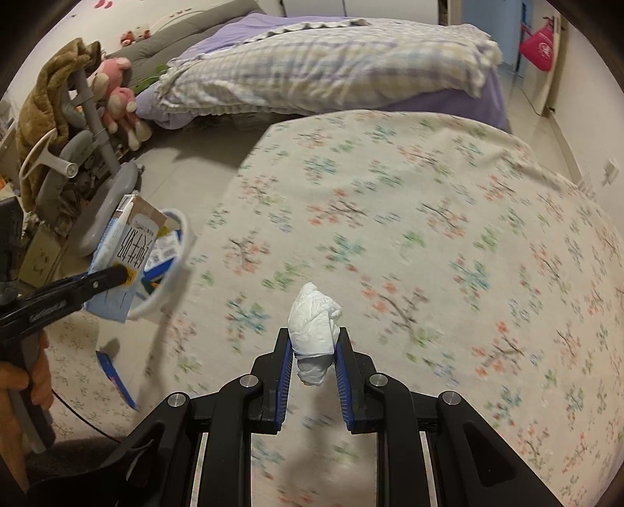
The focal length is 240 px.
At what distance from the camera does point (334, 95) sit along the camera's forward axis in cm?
38.6

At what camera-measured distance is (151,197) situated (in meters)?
0.86

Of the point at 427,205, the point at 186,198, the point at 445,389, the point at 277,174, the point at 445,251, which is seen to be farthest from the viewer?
the point at 186,198

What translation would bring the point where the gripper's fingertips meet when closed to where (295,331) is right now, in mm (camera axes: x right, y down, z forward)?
(-10, -11, -21)

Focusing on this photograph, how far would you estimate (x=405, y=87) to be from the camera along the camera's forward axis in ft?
0.98

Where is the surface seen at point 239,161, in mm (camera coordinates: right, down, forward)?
(-291, -443, 832)

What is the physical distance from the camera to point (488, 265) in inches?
7.47

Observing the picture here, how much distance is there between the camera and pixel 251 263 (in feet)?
0.77

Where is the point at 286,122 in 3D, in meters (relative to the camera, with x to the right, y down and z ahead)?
(-0.047, -0.261, 0.351)

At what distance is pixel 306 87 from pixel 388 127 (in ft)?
0.87

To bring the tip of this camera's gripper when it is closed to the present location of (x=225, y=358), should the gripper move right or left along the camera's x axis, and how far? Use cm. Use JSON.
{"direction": "left", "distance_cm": 8.0}

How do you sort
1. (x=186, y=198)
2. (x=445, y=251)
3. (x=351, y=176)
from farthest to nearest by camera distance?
(x=186, y=198) → (x=351, y=176) → (x=445, y=251)

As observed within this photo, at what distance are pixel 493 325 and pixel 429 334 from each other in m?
0.07

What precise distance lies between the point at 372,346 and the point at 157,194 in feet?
3.54

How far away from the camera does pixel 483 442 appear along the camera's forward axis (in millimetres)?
43

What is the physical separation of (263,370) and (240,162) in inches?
36.06

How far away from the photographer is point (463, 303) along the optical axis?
7.11 inches

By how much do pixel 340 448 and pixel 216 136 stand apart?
1.26 m

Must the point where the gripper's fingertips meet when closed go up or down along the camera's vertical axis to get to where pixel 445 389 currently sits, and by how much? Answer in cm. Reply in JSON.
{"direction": "down", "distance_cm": 5.4}

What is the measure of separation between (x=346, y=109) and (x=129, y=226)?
1.432 feet

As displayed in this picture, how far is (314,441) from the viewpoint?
0.15m

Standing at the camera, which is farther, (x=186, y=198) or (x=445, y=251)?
(x=186, y=198)

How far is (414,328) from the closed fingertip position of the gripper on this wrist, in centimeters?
9.7

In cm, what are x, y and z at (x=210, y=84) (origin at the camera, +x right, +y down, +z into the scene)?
(-32.7, -60.4, 52.8)

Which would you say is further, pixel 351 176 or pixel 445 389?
pixel 351 176

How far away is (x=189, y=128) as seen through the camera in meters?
1.04

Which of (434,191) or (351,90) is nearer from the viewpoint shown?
(434,191)
